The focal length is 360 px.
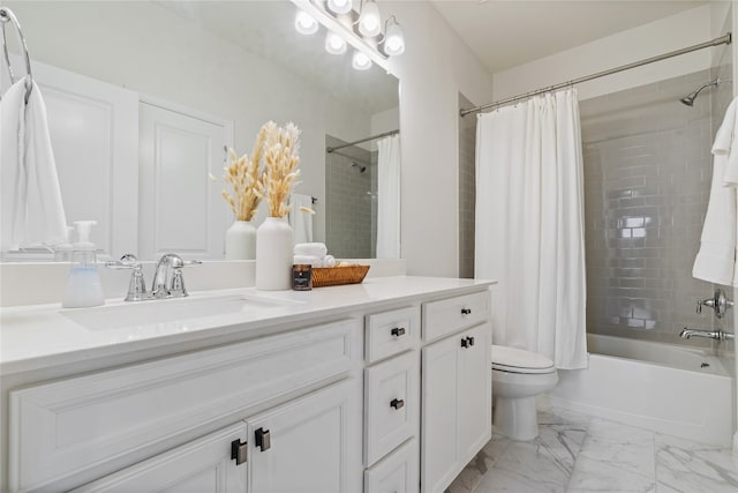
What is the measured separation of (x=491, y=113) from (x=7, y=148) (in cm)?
259

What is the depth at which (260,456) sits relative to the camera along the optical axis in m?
0.71

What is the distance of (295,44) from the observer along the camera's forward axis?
1546 millimetres

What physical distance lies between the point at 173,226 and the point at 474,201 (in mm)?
2299

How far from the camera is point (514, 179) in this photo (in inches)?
97.0

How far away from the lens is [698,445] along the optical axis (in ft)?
6.05

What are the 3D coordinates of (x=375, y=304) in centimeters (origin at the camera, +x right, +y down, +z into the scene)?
(2, 16, 99)

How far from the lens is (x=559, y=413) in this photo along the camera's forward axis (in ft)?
7.30

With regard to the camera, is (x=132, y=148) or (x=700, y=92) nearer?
(x=132, y=148)

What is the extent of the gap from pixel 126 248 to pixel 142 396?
2.09ft

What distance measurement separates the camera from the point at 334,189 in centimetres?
171

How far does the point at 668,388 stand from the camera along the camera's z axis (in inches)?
77.3

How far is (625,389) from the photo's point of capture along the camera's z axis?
6.86 feet

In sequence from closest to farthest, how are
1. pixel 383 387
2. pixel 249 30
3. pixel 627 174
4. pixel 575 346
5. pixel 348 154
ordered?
pixel 383 387
pixel 249 30
pixel 348 154
pixel 575 346
pixel 627 174

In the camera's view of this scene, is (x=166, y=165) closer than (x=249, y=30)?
Yes

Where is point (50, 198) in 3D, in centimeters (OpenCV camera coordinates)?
(-68, -10, 76)

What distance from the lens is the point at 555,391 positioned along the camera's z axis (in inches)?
91.1

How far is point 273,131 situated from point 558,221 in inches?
71.6

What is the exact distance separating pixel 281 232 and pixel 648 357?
2733 millimetres

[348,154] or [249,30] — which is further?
[348,154]

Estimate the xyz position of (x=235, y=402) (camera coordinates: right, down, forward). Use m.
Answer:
(-0.25, 0.29, 0.67)

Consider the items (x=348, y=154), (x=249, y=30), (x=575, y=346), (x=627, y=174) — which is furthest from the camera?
(x=627, y=174)

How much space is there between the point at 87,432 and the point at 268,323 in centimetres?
31
